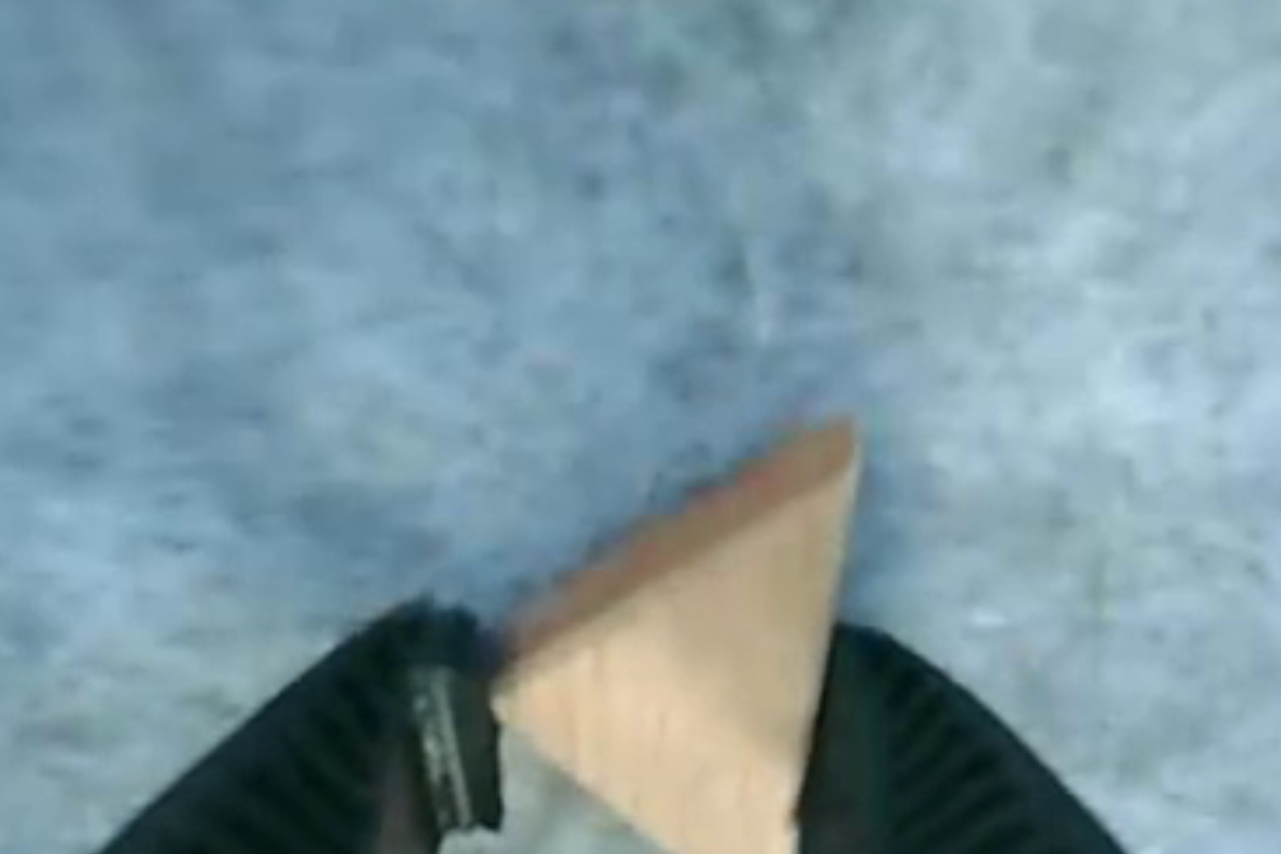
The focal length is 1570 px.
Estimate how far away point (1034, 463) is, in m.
0.102
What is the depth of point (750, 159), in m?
0.090
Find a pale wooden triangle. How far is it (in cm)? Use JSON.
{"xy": [691, 666], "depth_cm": 10.5}
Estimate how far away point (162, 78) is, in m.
0.089
